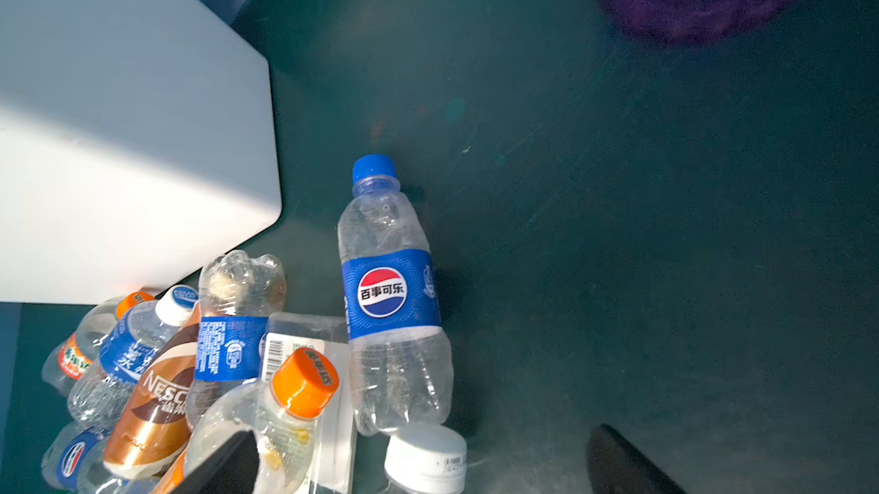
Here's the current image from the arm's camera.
Operator: Keeping the gripper fixed, which way in the image must the orange cap at 307,377 be moved to line up with it: left or right?
Robot: Right
Operator: In the wrist camera image, which vertical direction is the white cap at 424,464 from the orange cap at 307,377? Reply with down or up.
Robot: Down
Operator: Would the gripper's straight-line trajectory pass within 0.02 m of the blue-capped bottle at 401,358? (Y/N)
Robot: N
Operator: In the direction the gripper is pointing, would moving 0.029 m take the fingertips beyond the blue-capped bottle at 401,358? (Y/N)
Robot: N
Operator: Would a 0.09 m advance of the gripper push its fingertips past the spot where they're even with the white cap at 424,464? (Y/N)
Robot: Y
